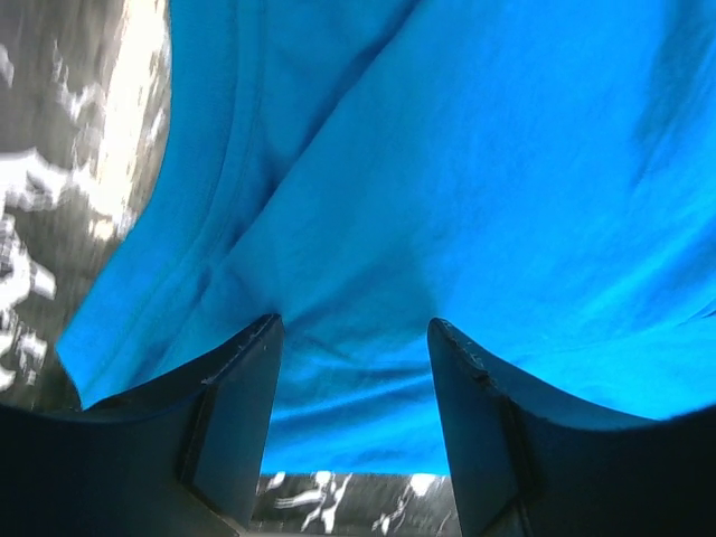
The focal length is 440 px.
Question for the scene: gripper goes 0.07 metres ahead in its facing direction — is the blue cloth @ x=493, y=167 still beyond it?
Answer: No.
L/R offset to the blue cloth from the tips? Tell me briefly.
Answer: Roughly 0.043 metres to the right for the blue cloth.
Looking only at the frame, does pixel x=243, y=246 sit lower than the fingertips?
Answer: No.
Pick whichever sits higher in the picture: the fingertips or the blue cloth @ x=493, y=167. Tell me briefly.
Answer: The blue cloth @ x=493, y=167 is higher in the picture.
